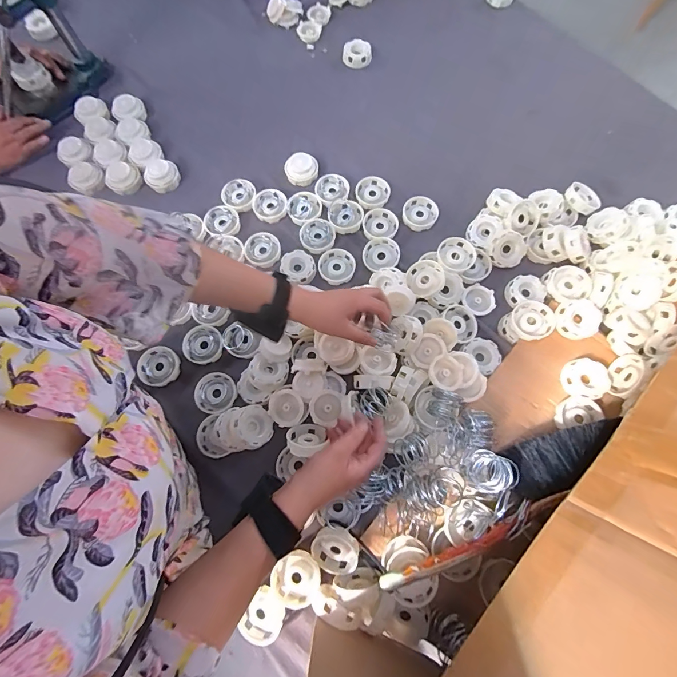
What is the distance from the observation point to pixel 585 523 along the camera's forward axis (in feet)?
0.969

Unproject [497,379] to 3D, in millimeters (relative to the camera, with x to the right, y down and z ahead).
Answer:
(236, 61, 544)

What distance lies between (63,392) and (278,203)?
0.495 meters

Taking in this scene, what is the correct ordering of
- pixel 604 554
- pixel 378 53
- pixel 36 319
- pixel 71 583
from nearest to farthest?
pixel 71 583 < pixel 36 319 < pixel 604 554 < pixel 378 53

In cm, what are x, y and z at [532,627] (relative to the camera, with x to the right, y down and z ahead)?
(14.0, 20.9, 26.6)

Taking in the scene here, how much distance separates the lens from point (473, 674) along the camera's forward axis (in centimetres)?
26.7

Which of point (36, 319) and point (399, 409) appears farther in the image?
point (399, 409)

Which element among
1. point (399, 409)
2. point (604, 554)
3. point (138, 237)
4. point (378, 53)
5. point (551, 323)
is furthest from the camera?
point (378, 53)

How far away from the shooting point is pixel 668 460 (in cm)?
29.5

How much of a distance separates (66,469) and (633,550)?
15.14 inches

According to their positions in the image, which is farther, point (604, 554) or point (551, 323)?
point (551, 323)

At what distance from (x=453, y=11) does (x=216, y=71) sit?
518mm

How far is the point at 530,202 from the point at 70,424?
672 millimetres

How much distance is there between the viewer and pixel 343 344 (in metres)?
0.539

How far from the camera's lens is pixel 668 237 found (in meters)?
0.570

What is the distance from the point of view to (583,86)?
0.715m

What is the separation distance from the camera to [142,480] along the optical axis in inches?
10.37

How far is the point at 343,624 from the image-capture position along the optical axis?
42.0 cm

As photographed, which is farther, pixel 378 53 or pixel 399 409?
pixel 378 53

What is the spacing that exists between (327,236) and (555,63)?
1.968 feet

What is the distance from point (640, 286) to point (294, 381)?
21.63 inches

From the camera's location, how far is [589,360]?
0.529 m

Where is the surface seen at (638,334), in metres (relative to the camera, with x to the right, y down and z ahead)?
(0.432, -0.005, 0.526)
